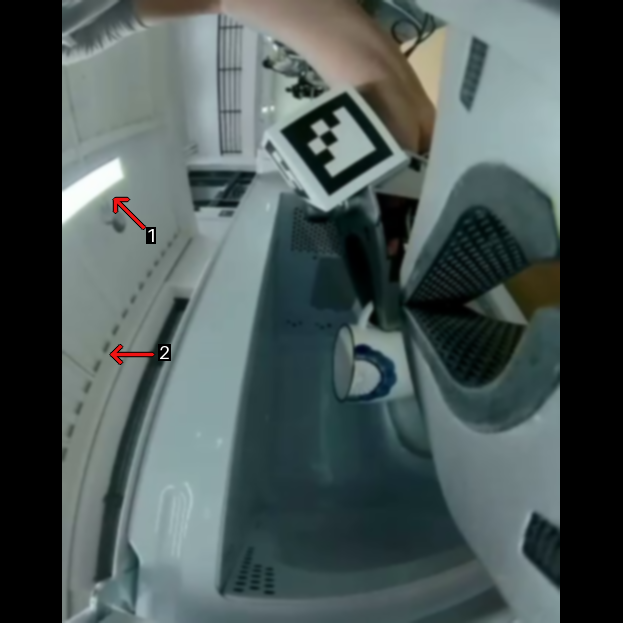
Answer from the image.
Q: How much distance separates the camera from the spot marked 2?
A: Around 1.91 metres
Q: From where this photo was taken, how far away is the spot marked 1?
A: Around 1.77 metres
